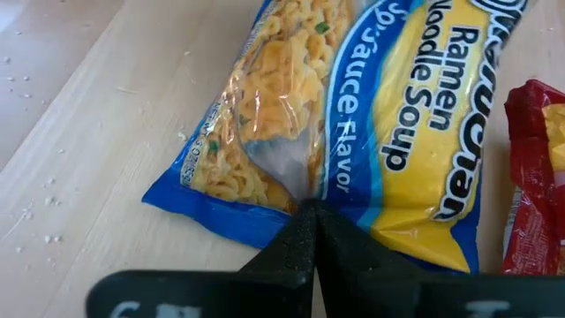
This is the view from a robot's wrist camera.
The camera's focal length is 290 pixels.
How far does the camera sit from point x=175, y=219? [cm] around 11.1 cm
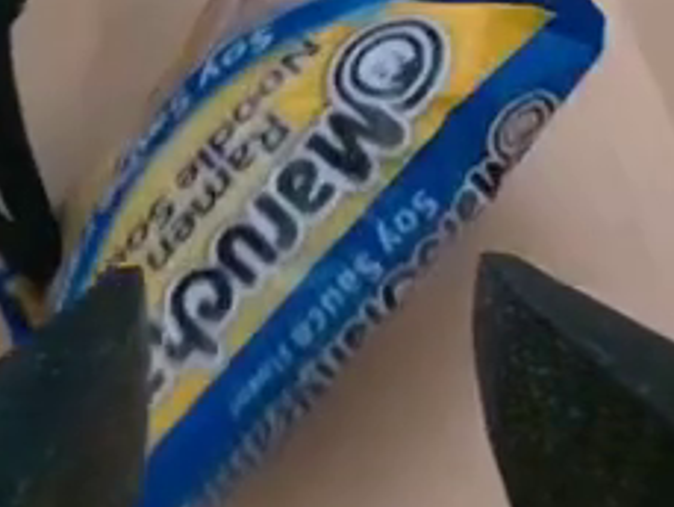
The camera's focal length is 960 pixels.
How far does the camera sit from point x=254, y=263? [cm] around 17.1 cm
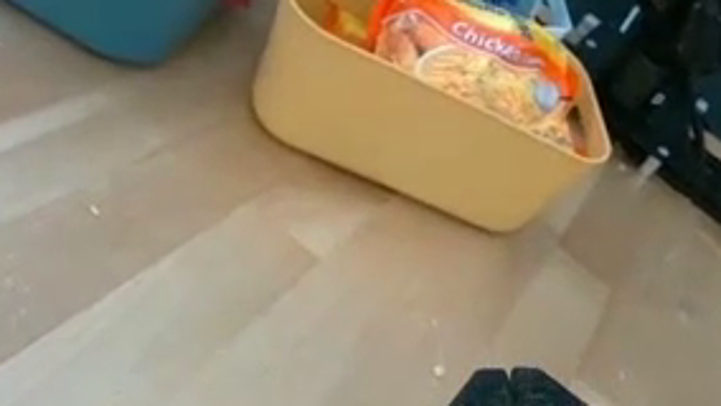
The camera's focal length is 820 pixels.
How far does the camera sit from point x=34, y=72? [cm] around 42.0 cm
